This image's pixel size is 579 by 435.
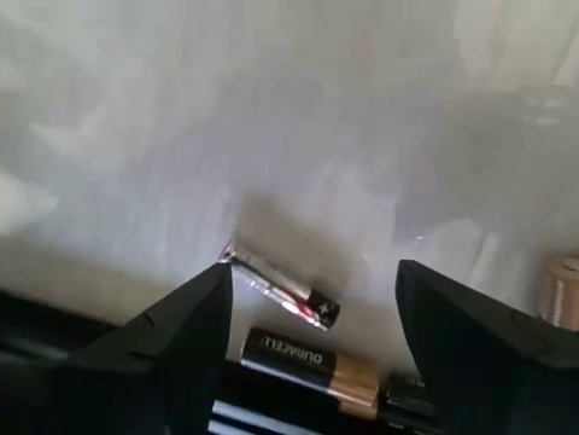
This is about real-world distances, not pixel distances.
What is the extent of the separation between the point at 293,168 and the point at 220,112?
0.094ft

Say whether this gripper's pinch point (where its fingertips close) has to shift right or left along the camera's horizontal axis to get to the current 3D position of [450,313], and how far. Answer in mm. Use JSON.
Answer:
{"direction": "right", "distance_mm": 26}

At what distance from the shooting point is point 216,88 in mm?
117

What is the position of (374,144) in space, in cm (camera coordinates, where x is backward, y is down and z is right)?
(-11.5, -2.1, 2.5)

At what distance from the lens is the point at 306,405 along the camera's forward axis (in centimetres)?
15.2

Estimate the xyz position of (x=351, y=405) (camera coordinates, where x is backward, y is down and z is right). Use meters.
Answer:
(-0.144, 0.069, 0.023)

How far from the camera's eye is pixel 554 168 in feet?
0.353

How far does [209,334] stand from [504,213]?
9.1 cm

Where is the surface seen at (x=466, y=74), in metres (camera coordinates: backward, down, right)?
(-0.102, -0.037, 0.046)

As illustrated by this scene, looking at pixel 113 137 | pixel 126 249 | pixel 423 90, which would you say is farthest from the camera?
pixel 126 249

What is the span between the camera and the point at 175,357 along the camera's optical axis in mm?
62

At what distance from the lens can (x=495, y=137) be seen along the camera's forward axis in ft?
0.352

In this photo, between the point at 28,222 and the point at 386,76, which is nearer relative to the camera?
the point at 386,76

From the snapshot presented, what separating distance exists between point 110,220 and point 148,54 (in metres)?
0.065

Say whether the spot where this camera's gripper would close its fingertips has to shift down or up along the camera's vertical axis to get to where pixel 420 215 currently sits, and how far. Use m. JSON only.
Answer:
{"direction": "up", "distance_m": 0.019}

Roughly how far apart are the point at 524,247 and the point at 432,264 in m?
0.026

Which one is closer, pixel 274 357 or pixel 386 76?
pixel 386 76

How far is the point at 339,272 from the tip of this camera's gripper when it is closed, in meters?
0.029

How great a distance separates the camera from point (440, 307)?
83 mm

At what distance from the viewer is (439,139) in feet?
0.363

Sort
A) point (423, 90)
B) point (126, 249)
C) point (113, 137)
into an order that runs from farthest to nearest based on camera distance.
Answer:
point (126, 249) > point (113, 137) > point (423, 90)

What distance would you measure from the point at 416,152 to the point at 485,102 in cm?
2.1

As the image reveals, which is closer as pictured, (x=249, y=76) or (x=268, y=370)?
(x=249, y=76)

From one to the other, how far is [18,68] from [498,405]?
0.537 feet

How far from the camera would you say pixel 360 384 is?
0.469ft

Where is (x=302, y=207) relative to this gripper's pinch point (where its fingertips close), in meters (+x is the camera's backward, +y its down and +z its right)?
(-0.019, -0.022, -0.003)

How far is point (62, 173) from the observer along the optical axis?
0.143 meters
